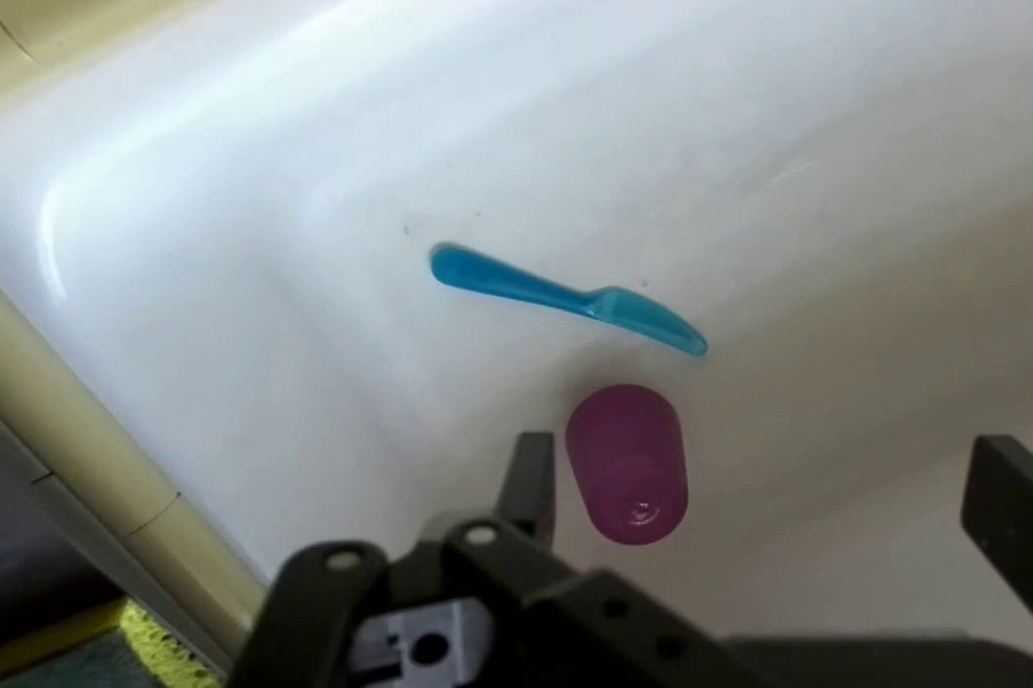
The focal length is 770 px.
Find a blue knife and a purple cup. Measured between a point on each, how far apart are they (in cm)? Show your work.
Blue knife: pixel (565, 298), depth ≈ 46.5 cm
Purple cup: pixel (628, 466), depth ≈ 43.8 cm
Gap in the image plane ≈ 10.6 cm
Depth gap = 46.5 - 43.8 = 2.7 cm
Distance = √(gap in the image plane² + depth gap²) = √(10.6² + 2.7²) = 10.9 cm
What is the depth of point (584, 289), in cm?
46.7
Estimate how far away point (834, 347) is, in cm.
50.2
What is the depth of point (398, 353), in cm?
46.5
